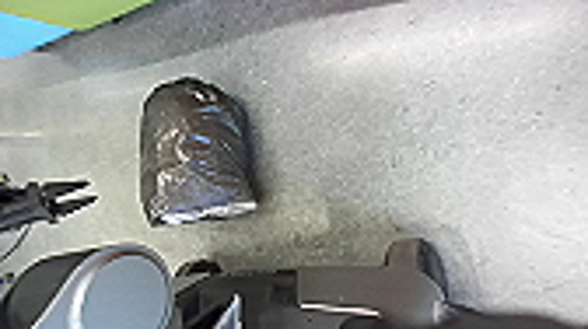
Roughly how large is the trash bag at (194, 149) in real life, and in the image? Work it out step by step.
Real span: about 30.6 cm
Edge pixels: (189, 78), (199, 218)
Span in the image = sqrt((199 - 189)^2 + (218 - 78)^2) = 140 px
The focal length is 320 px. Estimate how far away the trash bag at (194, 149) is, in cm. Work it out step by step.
Depth = focal length * real span / span in the image = 320 * 30.6 / 140 = 69.9 cm
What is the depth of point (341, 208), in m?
0.69
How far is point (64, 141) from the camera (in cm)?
132.6
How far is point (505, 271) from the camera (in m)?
0.54
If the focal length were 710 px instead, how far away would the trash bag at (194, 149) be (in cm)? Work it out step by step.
Depth = focal length * real span / span in the image = 710 * 30.6 / 140 = 155.2 cm
